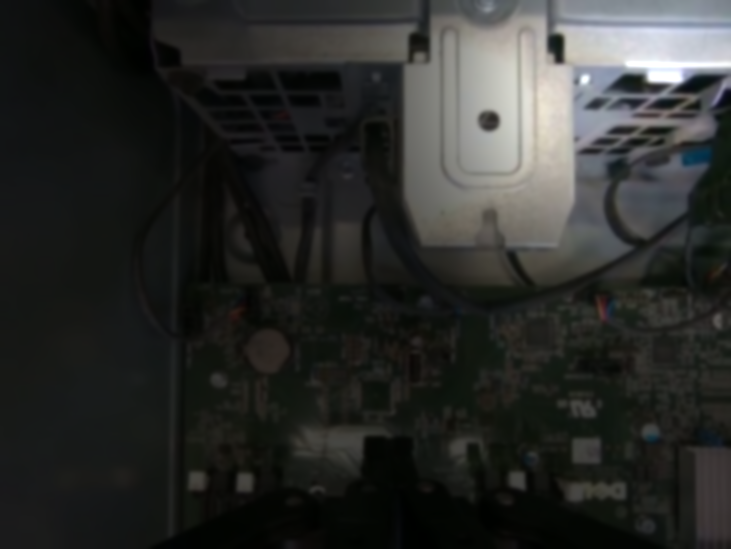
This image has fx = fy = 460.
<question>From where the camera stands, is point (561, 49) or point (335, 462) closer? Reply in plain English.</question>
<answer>From the camera's viewpoint, the closer of point (561, 49) and point (335, 462) is point (561, 49).</answer>
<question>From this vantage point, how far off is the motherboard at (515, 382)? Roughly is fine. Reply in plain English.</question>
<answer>The depth of the motherboard at (515, 382) is 206 mm.</answer>
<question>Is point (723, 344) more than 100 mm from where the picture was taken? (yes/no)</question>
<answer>Yes.</answer>
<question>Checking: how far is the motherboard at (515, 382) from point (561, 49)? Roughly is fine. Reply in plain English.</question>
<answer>A string stretched from the motherboard at (515, 382) to point (561, 49) would measure 137 mm.</answer>
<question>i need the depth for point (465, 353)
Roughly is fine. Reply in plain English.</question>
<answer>The distance from the camera to point (465, 353) comes out to 207 mm.</answer>
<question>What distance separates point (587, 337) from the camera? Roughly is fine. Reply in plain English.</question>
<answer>The distance from the camera to point (587, 337) is 206 mm.</answer>
